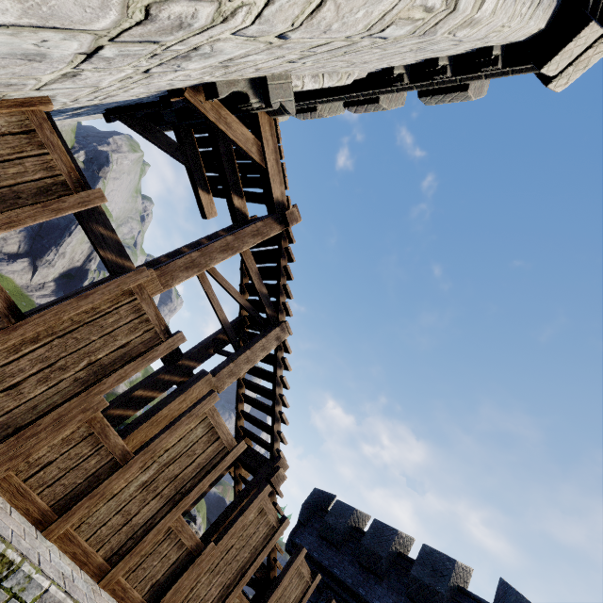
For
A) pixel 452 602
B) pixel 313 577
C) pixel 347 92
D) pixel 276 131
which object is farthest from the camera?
pixel 452 602

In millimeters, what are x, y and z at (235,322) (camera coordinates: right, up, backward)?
(-1554, -496, -7055)

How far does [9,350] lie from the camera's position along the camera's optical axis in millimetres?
2898

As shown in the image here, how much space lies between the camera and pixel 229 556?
4.73 m

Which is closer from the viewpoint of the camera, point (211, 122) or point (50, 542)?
point (50, 542)

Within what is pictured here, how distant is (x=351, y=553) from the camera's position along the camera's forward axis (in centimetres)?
1359

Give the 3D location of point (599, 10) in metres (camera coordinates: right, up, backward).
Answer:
(5.40, 5.26, -5.46)

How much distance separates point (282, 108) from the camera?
4883 millimetres

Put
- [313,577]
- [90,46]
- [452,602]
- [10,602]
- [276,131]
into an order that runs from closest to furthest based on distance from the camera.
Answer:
1. [90,46]
2. [10,602]
3. [276,131]
4. [313,577]
5. [452,602]

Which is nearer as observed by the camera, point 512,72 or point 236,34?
point 236,34

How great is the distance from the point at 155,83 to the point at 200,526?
3439 inches

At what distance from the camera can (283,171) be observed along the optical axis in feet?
19.0

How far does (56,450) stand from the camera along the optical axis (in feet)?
10.5

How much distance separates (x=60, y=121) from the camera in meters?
6.88

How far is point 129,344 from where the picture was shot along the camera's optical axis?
3.61 metres

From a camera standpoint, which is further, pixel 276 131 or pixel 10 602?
pixel 276 131

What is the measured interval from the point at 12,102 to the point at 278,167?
3719 mm

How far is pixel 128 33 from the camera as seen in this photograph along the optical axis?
1.48 m

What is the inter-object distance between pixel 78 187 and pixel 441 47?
17.6ft

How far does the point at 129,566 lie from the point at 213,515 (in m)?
91.4

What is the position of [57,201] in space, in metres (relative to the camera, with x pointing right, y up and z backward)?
(-2.47, 1.02, -3.05)

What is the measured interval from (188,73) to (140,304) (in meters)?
2.56

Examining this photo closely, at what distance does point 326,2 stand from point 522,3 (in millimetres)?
4107
